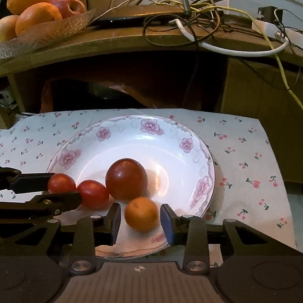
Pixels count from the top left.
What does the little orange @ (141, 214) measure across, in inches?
About 1.3 inches.
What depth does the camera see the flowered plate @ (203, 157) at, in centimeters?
About 20.0 centimeters.
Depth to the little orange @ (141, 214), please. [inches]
About 6.5 inches.
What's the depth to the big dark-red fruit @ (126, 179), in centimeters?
About 18.1 centimeters.
